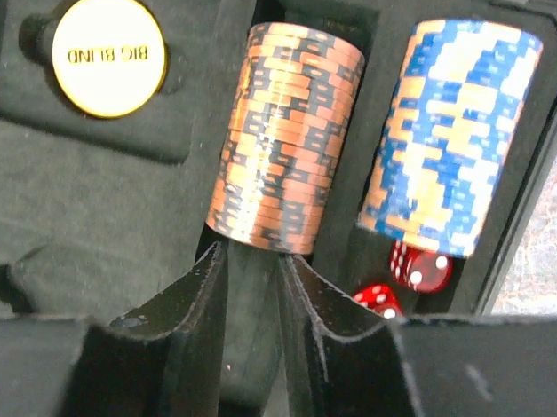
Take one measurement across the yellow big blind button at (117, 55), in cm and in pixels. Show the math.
Actual size ≈ 4.8 cm
Edge pixels: (52, 55), (165, 55)
Size in the image = 165 - 52 = 113 px
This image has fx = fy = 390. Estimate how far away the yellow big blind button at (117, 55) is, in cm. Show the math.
Distance = focal length * actual size / size in the image = 390 * 4.8 / 113 = 16.6 cm
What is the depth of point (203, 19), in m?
0.142
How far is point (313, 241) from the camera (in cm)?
12.9
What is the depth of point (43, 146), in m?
0.144
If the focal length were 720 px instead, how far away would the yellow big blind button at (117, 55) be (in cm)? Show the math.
Distance = focal length * actual size / size in the image = 720 * 4.8 / 113 = 30.6 cm
